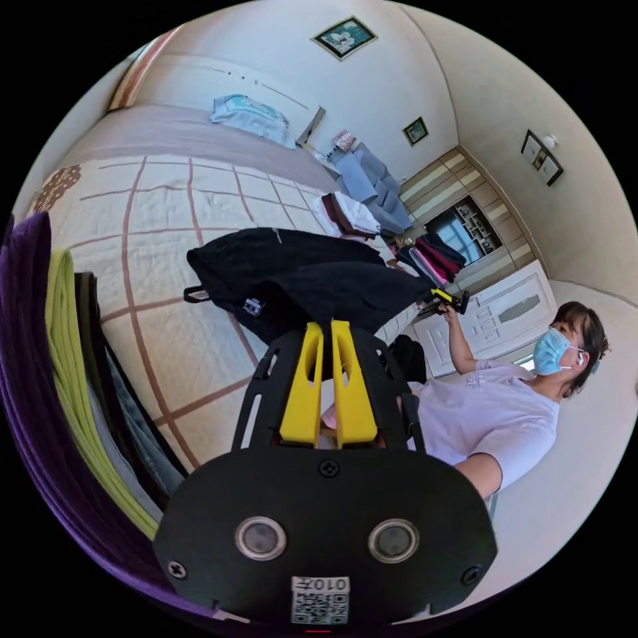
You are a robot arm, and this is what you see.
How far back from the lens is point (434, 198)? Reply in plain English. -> Roughly 2.96 meters.
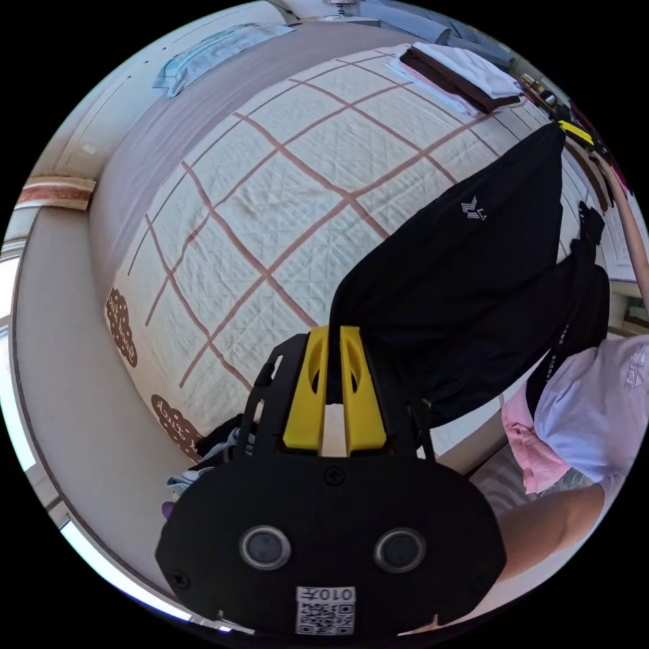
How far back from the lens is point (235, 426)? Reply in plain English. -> Roughly 0.33 meters.
